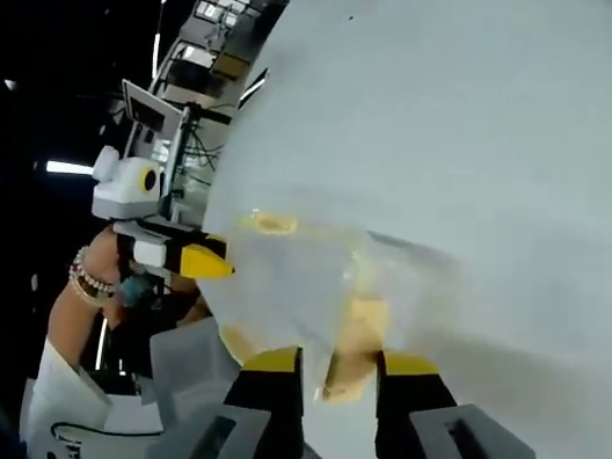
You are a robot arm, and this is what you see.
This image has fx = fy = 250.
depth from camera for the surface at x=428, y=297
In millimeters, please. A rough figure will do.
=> 142 millimetres
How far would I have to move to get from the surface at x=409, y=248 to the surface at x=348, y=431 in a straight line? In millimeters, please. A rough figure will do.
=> 178 millimetres
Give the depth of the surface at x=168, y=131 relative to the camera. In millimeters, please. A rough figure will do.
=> 774 millimetres
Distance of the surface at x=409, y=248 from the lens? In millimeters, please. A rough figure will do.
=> 159 millimetres
